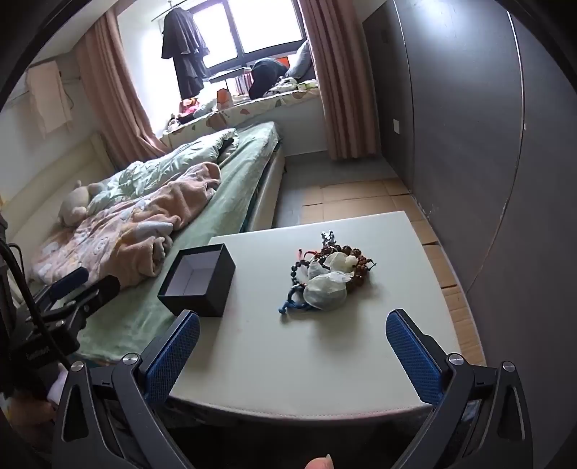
the point at (191,77) distance to camera ... 1544 mm.
range to the box located at (197,280) ... 408 mm.
camera-to-point at (277,165) distance ... 1371 mm.
measured distance the point at (153,169) to the box located at (197,280) ... 1006 mm.
d(the point at (191,77), the point at (241,84)) ... 602 mm.
camera range to the point at (241,84) ... 1942 mm.
the point at (238,153) / the point at (385,309) distance ... 1024 mm.
distance camera to the point at (385,309) ... 281 mm.
